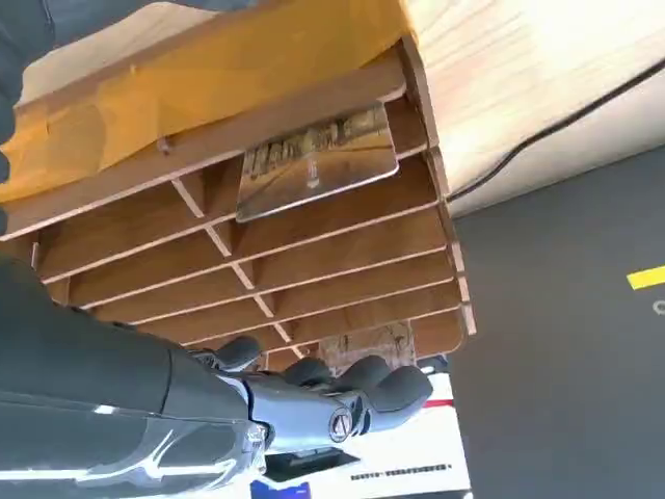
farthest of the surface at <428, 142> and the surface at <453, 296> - the surface at <453, 296>
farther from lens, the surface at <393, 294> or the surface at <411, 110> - the surface at <393, 294>
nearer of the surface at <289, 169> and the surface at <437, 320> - the surface at <289, 169>
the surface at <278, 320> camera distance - 0.25 m
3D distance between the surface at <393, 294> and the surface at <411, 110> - 0.10 m
